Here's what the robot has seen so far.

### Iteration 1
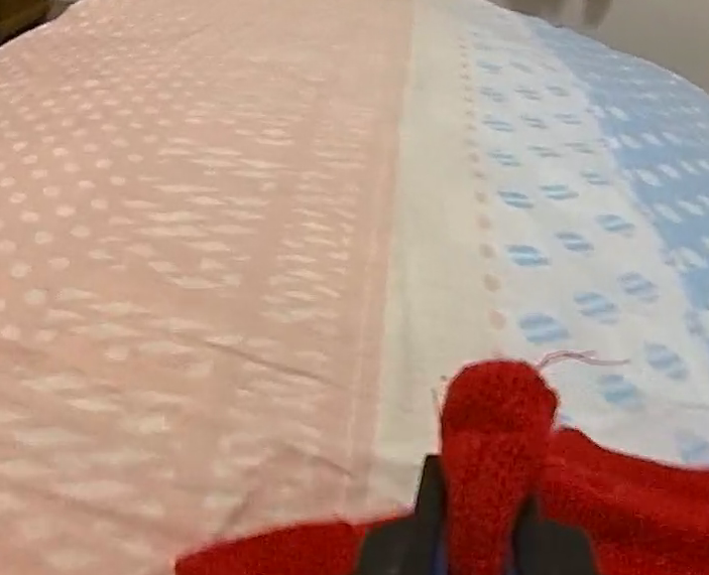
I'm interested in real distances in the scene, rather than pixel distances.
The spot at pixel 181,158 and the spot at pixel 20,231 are 5 inches apart.
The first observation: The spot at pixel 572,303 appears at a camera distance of 14 inches.
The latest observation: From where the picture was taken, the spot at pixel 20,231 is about 11 inches away.

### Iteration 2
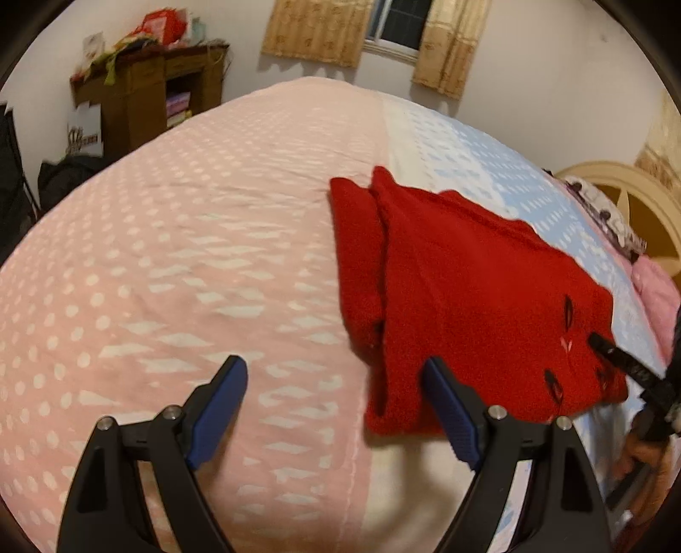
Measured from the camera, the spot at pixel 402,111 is 25 inches away.
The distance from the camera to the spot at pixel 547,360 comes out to 6 inches.

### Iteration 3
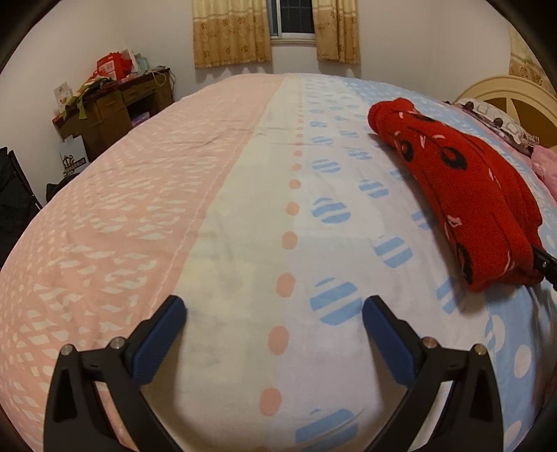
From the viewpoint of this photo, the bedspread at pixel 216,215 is 6 inches away.
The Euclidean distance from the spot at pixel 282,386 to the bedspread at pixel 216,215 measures 5 inches.
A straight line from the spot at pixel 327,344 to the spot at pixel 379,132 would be 11 inches long.
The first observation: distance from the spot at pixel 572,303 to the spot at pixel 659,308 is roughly 3 inches
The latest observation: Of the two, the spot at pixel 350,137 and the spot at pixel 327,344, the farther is the spot at pixel 350,137.
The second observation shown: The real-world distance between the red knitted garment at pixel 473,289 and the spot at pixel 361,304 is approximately 3 inches.
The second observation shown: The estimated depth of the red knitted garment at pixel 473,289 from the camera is 6 inches.
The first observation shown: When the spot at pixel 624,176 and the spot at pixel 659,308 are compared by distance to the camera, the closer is the spot at pixel 659,308.
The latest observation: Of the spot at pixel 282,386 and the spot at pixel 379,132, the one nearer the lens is the spot at pixel 282,386.
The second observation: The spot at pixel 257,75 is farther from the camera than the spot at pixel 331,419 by 54 inches.
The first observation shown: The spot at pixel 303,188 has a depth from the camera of 15 inches.
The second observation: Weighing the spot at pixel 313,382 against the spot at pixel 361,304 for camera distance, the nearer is the spot at pixel 313,382.
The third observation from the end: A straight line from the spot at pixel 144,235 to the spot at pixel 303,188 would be 4 inches long.
